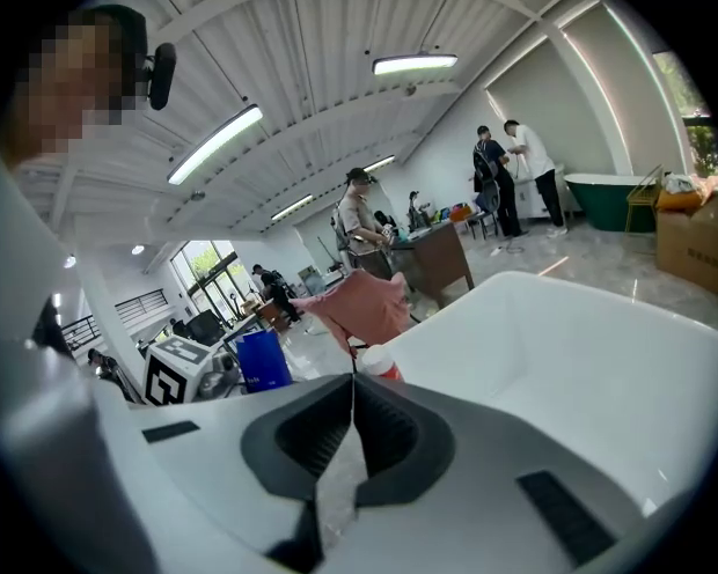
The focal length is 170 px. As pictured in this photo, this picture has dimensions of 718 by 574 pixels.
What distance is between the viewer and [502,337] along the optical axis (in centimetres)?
65.3

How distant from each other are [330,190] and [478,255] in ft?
12.869

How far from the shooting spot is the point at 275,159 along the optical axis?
2.385 m

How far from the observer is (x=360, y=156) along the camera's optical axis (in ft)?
12.585

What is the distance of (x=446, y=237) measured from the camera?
4.936 ft

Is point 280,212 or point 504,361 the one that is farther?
point 280,212

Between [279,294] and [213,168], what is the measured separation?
284.4 cm

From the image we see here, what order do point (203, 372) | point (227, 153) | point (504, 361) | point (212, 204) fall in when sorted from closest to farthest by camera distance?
point (203, 372) < point (504, 361) < point (227, 153) < point (212, 204)

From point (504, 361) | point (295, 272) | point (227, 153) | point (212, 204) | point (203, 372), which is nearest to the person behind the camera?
point (203, 372)

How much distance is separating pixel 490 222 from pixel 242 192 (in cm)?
505.2

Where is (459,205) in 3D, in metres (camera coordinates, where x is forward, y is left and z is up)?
(4.122, -2.714, 2.219)

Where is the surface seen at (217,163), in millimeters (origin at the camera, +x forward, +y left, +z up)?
(1673, 1904, 1665)

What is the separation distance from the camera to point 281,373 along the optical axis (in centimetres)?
18.1

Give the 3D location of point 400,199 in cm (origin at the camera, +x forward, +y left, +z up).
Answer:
(444.0, -112.6, 239.8)

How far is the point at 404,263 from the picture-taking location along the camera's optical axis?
203.2 centimetres

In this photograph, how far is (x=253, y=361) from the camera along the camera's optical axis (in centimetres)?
16.9

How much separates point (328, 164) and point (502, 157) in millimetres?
3492

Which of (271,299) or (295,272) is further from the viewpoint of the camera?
(295,272)

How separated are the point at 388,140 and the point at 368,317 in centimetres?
481.1

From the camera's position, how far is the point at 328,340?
235.8 cm

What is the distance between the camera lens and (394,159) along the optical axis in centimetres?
420.8

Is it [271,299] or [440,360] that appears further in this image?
[271,299]

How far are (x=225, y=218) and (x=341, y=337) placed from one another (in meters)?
3.866
